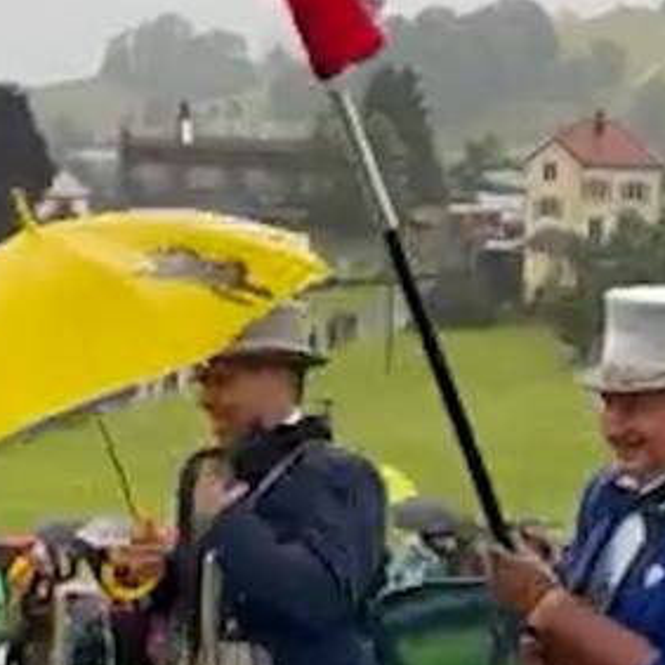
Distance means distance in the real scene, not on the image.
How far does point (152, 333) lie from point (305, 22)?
40.4 inches

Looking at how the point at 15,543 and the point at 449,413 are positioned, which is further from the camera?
the point at 15,543

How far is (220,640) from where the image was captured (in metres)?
7.30

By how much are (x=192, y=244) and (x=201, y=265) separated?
0.11 meters

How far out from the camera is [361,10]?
20.5 feet

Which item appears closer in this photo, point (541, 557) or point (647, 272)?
point (541, 557)

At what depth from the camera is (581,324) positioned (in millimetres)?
63208

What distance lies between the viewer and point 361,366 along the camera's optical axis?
3907cm

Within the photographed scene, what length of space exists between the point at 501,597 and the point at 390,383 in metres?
41.6

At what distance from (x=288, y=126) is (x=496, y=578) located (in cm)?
1195

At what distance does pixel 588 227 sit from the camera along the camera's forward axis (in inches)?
2964

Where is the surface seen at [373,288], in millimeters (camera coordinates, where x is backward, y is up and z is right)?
(-9496, 125, 119)

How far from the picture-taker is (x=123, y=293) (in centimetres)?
710

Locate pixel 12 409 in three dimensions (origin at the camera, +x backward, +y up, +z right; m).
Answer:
(-7.01, -0.16, -0.68)

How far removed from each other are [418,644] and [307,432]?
100 centimetres

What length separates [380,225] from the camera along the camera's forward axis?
20.9 ft

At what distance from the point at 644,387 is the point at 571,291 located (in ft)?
202

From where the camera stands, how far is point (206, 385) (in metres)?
7.28

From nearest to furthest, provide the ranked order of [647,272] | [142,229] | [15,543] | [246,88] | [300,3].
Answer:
[300,3]
[142,229]
[15,543]
[246,88]
[647,272]

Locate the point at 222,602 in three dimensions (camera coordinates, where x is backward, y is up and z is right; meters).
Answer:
(-7.18, -0.59, -0.24)

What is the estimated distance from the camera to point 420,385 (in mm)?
49154

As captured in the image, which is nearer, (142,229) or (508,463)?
(142,229)

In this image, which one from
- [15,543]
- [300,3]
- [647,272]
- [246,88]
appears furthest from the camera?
[647,272]
